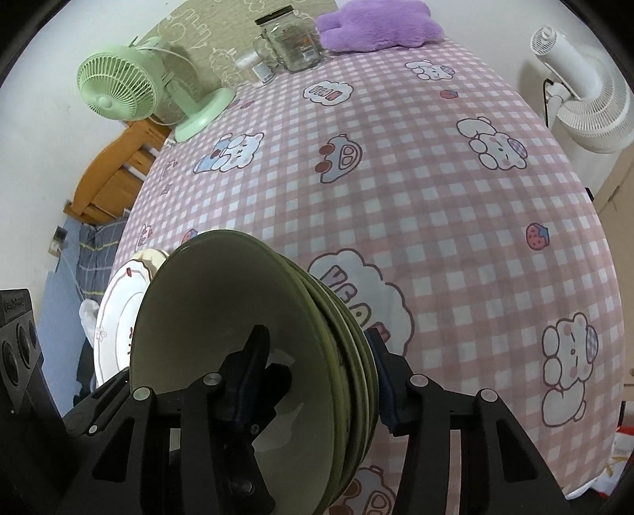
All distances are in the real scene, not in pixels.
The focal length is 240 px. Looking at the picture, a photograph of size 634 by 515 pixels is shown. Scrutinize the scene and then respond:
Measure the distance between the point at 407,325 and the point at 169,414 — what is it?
0.14 meters

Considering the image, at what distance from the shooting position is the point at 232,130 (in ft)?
1.09

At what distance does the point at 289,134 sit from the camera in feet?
0.86

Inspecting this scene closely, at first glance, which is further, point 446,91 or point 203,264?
point 446,91

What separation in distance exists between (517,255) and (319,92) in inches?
12.60

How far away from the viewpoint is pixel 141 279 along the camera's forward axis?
0.685ft

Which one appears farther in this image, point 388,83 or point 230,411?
point 388,83

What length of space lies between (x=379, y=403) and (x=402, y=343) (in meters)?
0.07

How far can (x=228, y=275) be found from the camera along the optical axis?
0.332ft

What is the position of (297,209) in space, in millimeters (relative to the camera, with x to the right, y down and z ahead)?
(-16, -55, 213)

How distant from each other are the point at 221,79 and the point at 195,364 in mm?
617

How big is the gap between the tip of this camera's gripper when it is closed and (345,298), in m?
0.05

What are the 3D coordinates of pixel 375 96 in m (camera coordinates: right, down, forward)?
(0.074, -0.213, 0.235)

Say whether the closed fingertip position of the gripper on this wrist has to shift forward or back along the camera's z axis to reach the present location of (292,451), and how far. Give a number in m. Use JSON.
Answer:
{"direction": "back", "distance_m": 0.029}

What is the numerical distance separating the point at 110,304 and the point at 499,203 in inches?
16.76

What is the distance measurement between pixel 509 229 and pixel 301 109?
282 mm

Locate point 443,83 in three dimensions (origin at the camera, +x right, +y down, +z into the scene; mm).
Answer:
(162, -237, 207)

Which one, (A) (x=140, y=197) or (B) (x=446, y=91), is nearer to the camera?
(B) (x=446, y=91)

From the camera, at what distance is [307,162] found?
23.1 centimetres

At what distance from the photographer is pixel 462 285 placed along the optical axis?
13.9cm

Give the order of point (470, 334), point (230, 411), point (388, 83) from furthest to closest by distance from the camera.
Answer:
point (388, 83) > point (470, 334) > point (230, 411)

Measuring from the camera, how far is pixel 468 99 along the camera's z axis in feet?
0.61

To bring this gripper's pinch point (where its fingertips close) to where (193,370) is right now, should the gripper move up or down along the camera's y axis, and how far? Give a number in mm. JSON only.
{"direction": "down", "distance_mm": 21}

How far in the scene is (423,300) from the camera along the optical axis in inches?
5.79

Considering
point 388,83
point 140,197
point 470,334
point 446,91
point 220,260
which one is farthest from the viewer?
point 140,197

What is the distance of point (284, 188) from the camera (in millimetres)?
229

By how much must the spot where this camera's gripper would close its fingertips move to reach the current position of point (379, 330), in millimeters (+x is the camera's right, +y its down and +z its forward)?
(41, 2, 23)
